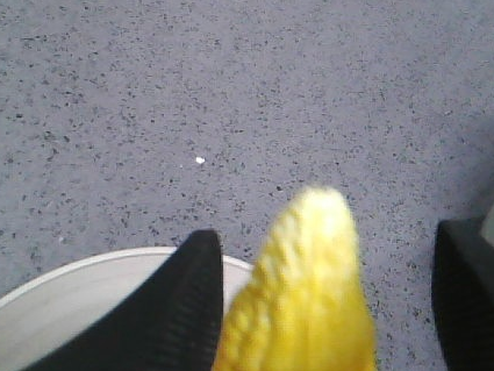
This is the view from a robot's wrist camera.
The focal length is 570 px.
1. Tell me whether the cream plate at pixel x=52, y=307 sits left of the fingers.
Yes.
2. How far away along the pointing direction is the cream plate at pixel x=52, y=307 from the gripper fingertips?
Looks like 8.3 centimetres.
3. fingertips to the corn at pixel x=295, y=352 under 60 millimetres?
Yes.
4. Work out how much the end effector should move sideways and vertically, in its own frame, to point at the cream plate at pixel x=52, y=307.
It's 10.4 centimetres left and 7.8 centimetres down.
